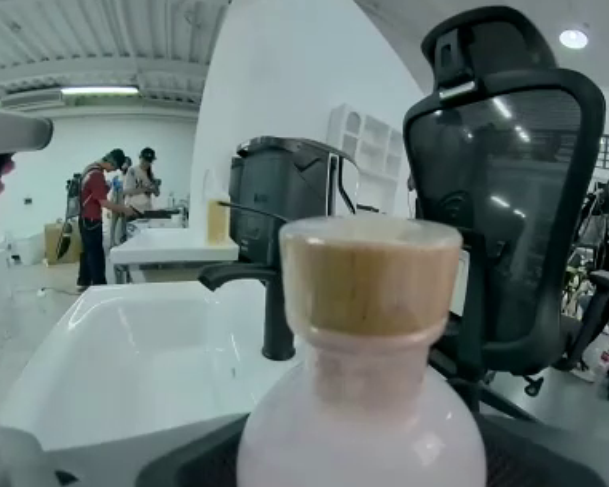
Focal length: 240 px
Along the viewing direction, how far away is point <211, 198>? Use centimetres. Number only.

95.5

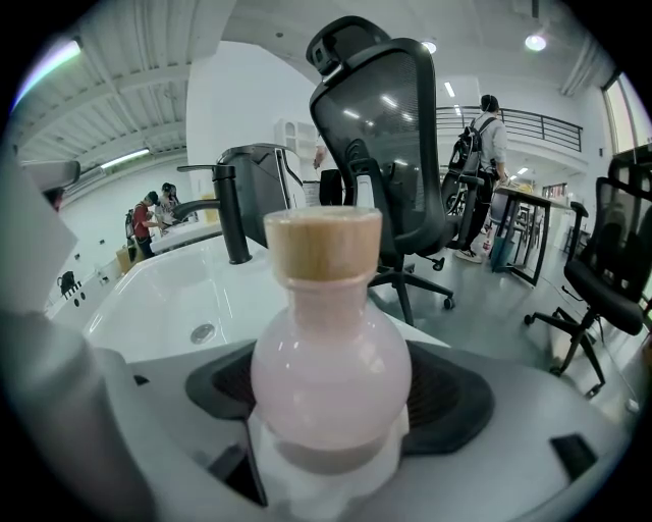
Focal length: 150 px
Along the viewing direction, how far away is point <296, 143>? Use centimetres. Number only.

218.0

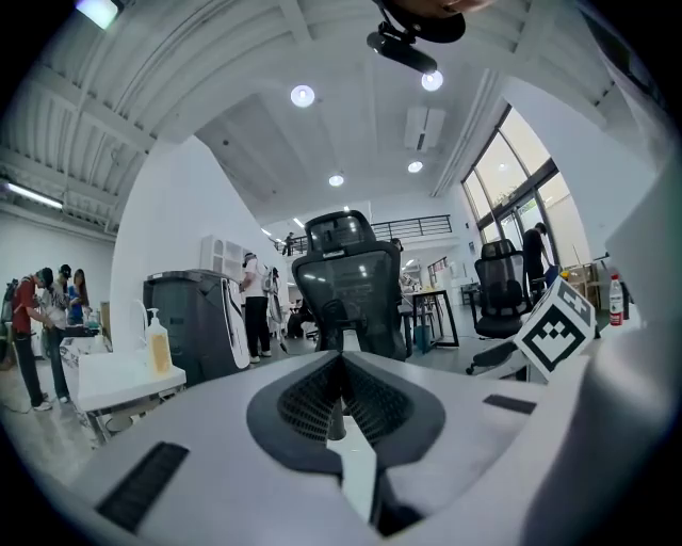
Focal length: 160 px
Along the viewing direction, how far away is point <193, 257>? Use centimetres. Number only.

191.6

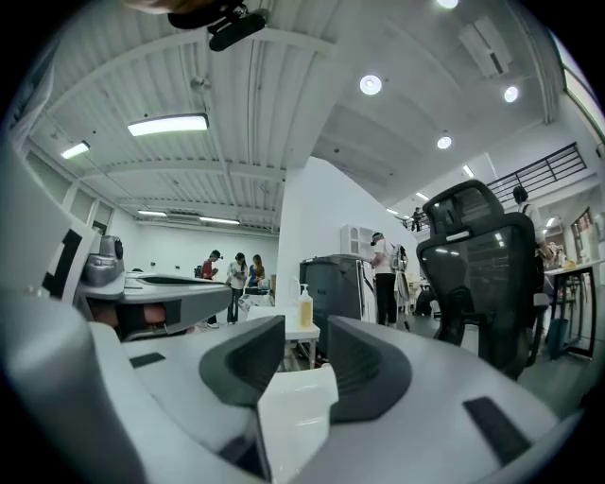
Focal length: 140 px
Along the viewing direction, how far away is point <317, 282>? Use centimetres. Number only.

136.2

